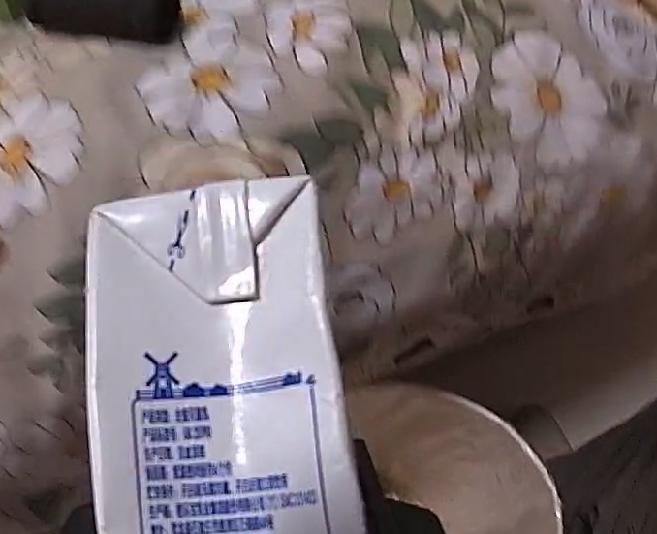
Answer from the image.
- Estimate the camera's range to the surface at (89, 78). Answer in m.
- around 0.258 m
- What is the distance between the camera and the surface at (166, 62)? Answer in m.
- around 0.267 m
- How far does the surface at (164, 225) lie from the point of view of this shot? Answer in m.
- around 0.089 m
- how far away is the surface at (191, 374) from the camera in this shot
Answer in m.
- around 0.082 m
